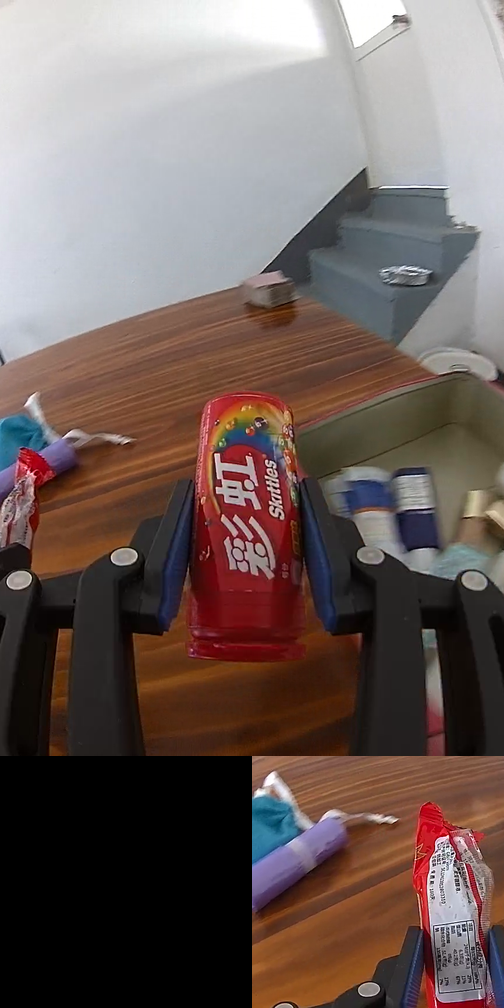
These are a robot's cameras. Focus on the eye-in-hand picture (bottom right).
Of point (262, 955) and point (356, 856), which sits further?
point (356, 856)

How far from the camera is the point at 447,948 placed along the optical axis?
0.360 feet

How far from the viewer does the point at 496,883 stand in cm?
23.5

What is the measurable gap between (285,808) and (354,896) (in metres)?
0.11

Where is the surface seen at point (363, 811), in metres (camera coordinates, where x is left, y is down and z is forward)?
(0.018, -0.080, 0.327)

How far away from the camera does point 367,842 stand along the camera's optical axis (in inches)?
11.36

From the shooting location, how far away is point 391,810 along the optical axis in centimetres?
32.3

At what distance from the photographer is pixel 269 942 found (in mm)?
220

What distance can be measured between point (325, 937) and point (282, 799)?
0.477 feet

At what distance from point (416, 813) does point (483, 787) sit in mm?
111

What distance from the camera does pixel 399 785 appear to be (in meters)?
0.36

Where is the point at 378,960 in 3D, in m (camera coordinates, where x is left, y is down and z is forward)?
(0.001, 0.055, 0.201)

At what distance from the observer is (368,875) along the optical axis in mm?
257

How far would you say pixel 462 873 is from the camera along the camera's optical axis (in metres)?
0.12

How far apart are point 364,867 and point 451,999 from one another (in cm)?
17.6

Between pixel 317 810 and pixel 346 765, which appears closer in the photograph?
pixel 317 810

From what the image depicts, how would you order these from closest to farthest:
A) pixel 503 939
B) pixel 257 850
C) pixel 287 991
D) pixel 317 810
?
pixel 503 939
pixel 287 991
pixel 257 850
pixel 317 810

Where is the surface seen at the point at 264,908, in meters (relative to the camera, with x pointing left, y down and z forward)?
(0.102, 0.024, 0.244)

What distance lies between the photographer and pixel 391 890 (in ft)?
0.80

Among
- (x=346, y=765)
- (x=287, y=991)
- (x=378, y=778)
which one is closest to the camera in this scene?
(x=287, y=991)

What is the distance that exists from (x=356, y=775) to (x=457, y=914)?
0.33 m

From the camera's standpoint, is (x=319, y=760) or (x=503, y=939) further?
(x=319, y=760)

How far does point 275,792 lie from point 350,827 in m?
0.09
